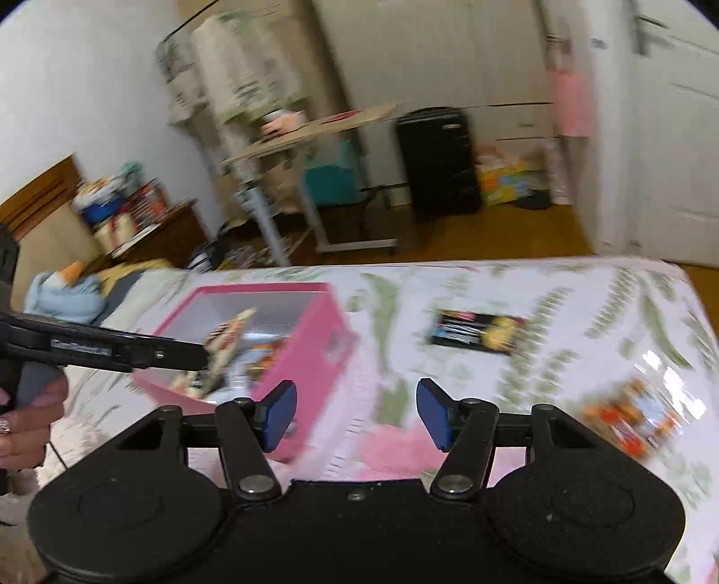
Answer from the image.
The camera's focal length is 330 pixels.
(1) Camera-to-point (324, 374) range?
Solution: 41.6cm.
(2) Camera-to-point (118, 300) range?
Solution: 96.6cm.
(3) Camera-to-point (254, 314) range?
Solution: 53.7cm.
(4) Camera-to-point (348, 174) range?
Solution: 160.7cm.
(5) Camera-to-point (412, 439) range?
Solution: 33.4cm.
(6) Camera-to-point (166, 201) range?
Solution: 136.9cm.
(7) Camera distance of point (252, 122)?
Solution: 139.9cm.
